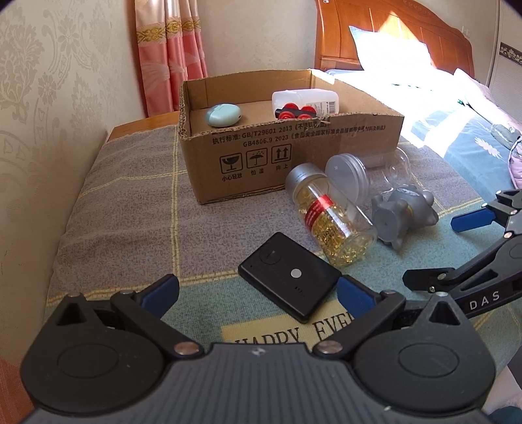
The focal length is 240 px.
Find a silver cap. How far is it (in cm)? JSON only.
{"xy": [303, 171], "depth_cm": 21.3}
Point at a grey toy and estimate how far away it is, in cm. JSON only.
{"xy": [406, 209], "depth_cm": 18.3}
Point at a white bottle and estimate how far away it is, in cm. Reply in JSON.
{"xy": [323, 100], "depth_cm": 31.0}
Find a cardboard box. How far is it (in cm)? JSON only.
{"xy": [247, 158], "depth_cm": 21.6}
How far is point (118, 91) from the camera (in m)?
0.472
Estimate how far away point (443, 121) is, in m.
0.730
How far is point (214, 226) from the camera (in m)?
0.222
